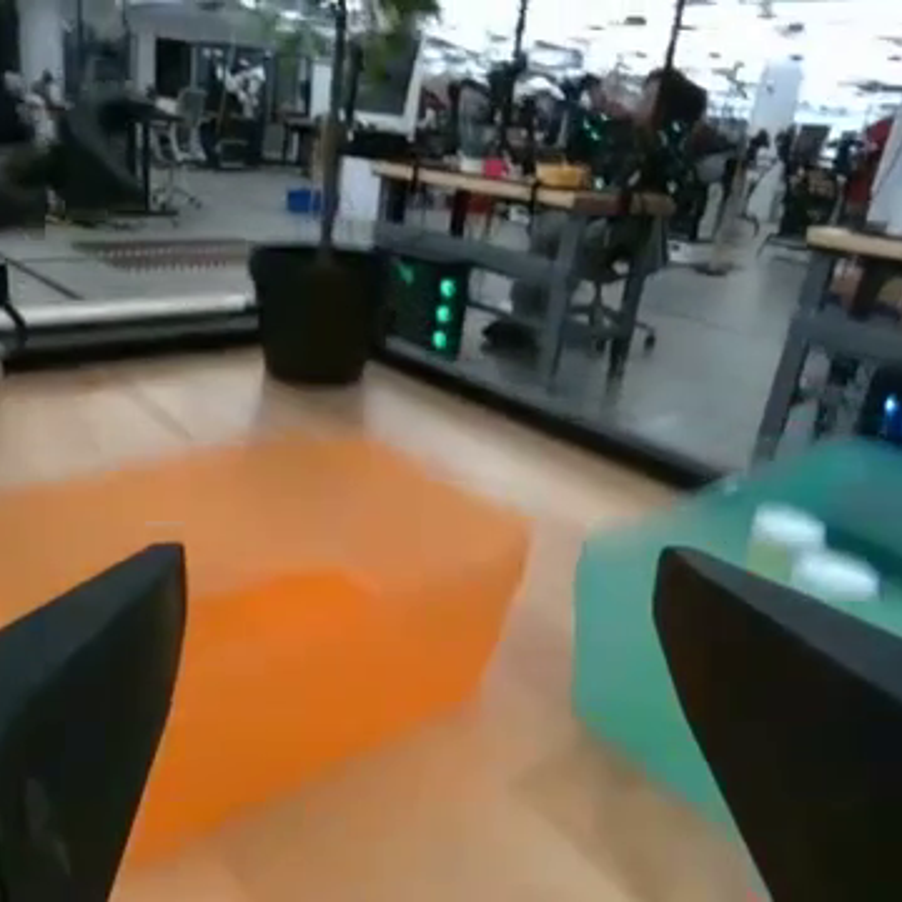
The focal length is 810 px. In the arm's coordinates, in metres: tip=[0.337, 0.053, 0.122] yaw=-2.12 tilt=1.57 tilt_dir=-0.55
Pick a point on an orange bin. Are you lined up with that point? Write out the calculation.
Orange bin: pixel (249, 615)
Spot straight below the gripper: below the image
Offset right in the image ~ -0.048 m
Offset up in the image ~ 0.201 m
Image right, in the arm's axes = (cos(yaw), sin(yaw)) = (cos(-2.12), sin(-2.12)) = (-0.522, -0.853)
Image up, in the arm's axes = (-sin(yaw), cos(yaw)) = (0.853, -0.522)
Move = offset right * image right + offset up * image up = -0.048 * (-0.522, -0.853) + 0.201 * (0.853, -0.522) = (0.197, -0.064) m
New position = tip + move = (0.337, 0.053) + (0.197, -0.064) = (0.534, -0.011) m
Length of the move = sqrt(0.197**2 + (-0.064)**2) = 0.207 m
Lined up (within 0.02 m)? 0.207 >= 0.02, so no
